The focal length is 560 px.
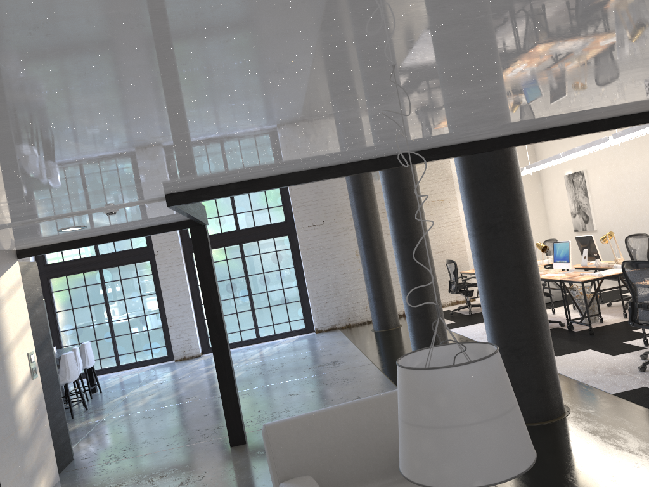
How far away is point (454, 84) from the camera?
2.21 meters

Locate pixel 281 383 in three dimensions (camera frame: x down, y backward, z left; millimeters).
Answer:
(1847, -7881, 600)

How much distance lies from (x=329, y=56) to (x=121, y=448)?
5.77m

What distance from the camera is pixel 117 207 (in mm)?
3812

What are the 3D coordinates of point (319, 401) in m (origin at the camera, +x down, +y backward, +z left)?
(1.75, -6.59, 0.06)

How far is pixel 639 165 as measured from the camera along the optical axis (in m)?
9.32

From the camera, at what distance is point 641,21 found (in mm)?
1842

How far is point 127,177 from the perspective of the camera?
287cm

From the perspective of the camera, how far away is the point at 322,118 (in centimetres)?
236

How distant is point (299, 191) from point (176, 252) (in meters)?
2.91

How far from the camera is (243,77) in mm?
1659

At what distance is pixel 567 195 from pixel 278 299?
254 inches

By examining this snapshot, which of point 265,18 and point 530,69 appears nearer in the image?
point 265,18

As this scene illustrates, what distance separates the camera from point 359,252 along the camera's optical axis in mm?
12211

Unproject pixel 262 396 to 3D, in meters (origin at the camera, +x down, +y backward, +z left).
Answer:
(1.89, -7.35, 0.81)

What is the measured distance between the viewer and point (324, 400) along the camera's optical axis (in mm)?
6602

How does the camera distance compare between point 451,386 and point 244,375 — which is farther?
point 244,375

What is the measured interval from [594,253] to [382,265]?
379 cm

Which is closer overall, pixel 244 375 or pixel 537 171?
pixel 244 375

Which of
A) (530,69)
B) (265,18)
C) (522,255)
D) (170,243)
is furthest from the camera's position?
(170,243)

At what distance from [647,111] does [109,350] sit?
36.1 ft

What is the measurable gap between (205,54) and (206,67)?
0.30 ft

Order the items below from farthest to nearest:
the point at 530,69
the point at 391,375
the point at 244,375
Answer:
the point at 244,375, the point at 391,375, the point at 530,69
